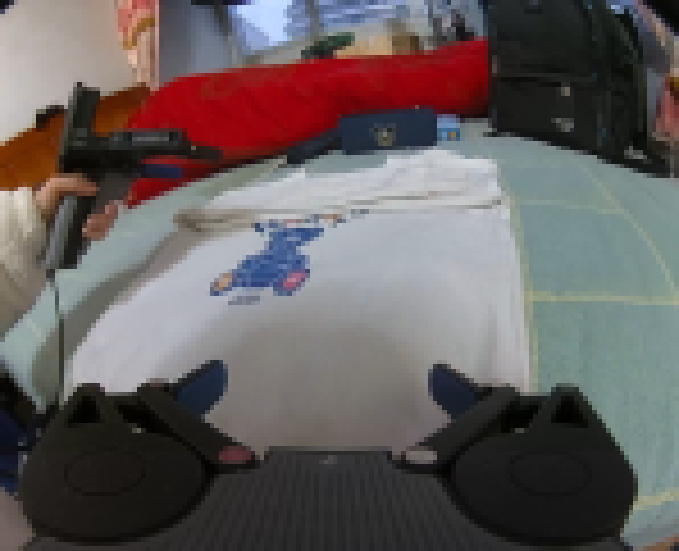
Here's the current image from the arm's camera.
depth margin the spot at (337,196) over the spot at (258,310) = 13.1 cm
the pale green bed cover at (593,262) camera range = 19.4 cm
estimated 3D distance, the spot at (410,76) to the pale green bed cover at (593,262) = 65.7 cm
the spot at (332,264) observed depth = 27.0 cm
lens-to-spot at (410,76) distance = 62.1 cm
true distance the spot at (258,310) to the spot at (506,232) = 21.5 cm
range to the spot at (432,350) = 17.6 cm
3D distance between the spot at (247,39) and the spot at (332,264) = 295.1 cm
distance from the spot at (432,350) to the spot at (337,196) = 25.7 cm
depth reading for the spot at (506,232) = 23.3 cm
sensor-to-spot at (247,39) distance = 207.3 cm
